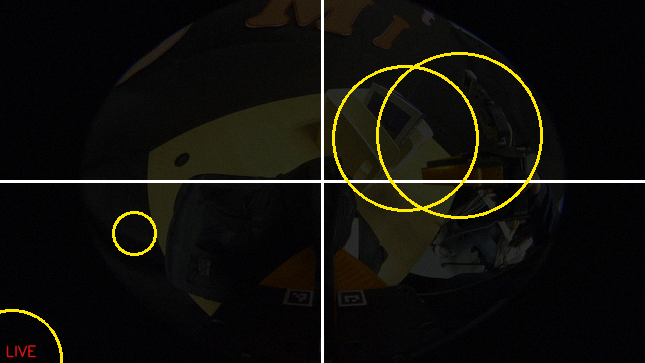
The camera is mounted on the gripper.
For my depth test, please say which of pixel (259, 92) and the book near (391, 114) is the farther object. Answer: pixel (259, 92)
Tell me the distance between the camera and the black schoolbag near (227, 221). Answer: roughly 26.9 centimeters
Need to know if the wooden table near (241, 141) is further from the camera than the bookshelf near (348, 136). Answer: yep
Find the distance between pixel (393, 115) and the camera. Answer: roughly 34.2 centimeters
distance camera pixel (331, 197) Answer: roughly 12.6 centimeters
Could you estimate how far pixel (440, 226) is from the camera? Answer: roughly 43.3 centimeters
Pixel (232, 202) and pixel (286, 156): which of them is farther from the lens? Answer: pixel (286, 156)
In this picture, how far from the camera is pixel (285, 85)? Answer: roughly 50.9 centimeters
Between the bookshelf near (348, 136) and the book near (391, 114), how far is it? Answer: roughly 14.1 centimeters
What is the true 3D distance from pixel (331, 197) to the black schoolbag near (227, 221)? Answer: roughly 24.9 centimeters
